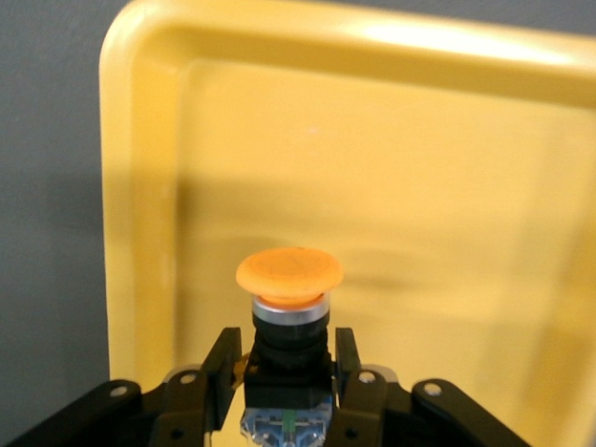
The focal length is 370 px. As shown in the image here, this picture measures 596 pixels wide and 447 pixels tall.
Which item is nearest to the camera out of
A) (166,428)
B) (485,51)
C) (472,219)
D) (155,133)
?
(166,428)

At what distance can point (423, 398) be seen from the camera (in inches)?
4.07

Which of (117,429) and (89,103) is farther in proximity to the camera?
(89,103)

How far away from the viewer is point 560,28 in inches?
6.72

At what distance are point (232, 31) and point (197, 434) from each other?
14.7 centimetres

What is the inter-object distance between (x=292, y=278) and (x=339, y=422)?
0.176ft

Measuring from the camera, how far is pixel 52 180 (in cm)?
20.7

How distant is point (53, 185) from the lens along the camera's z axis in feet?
0.68

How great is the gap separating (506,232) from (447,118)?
0.230ft

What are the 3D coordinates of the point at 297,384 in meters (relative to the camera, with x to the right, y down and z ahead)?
(0.000, 0.060, 0.136)

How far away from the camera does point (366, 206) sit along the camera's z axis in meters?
0.20

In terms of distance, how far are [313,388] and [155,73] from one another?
0.490 feet

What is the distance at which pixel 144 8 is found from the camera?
0.486ft

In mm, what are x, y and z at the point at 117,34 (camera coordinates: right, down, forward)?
(-73, -76, 149)

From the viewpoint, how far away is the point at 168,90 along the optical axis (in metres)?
0.18

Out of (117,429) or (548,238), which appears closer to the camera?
(117,429)

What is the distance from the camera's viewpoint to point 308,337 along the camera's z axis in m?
0.14

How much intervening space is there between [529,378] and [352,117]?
187mm

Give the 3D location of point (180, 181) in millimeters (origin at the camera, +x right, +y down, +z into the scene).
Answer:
(-62, -22, 196)

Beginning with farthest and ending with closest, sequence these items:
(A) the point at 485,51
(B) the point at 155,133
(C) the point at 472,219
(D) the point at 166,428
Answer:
(C) the point at 472,219 > (B) the point at 155,133 > (A) the point at 485,51 > (D) the point at 166,428

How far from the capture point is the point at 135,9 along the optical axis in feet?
0.48

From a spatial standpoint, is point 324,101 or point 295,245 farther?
point 295,245

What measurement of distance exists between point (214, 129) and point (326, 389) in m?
0.13
